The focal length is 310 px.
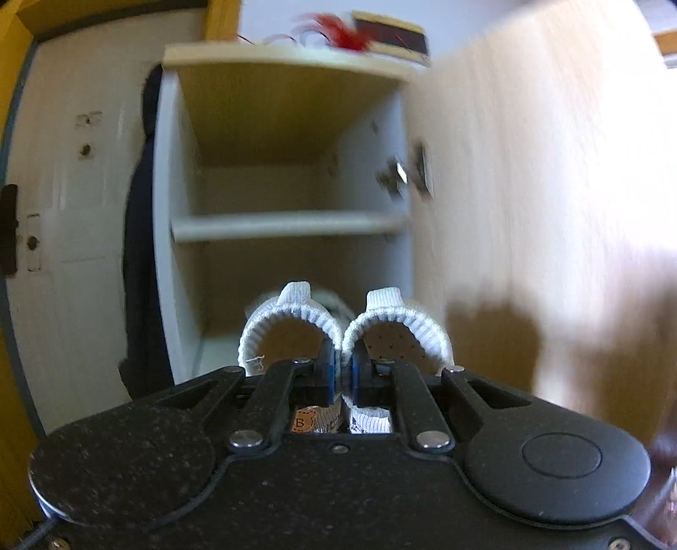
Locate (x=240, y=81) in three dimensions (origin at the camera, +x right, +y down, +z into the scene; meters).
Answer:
(-0.116, -0.224, 0.290)

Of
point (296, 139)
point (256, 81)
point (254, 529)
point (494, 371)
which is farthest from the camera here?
point (296, 139)

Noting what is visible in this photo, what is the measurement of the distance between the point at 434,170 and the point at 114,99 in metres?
1.109

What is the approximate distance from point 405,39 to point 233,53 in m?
0.865

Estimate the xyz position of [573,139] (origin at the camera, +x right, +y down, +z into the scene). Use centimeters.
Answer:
(15.3, -9.3, 15.2)

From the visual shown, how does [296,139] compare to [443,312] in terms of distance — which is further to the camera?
[296,139]

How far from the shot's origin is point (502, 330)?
0.783 feet

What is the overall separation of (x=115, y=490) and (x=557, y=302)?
24.5 centimetres

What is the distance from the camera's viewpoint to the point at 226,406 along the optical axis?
0.241 ft

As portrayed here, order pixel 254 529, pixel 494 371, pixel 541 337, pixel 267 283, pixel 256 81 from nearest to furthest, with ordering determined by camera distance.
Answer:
pixel 254 529 → pixel 541 337 → pixel 494 371 → pixel 256 81 → pixel 267 283

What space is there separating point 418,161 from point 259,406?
311 millimetres

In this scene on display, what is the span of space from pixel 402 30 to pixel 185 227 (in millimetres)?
1020

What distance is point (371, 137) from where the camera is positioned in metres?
0.415

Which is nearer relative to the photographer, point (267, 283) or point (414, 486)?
point (414, 486)

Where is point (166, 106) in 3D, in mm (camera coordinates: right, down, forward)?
(-180, -177, 249)

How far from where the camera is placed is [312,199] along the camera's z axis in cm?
71.7

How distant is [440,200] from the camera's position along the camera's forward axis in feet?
0.973

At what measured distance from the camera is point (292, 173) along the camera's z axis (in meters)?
0.710

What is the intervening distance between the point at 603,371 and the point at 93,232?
1.204m

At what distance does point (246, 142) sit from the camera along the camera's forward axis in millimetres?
510

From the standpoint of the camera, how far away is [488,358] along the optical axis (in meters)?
0.254

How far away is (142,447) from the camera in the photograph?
48 mm

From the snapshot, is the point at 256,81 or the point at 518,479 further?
the point at 256,81
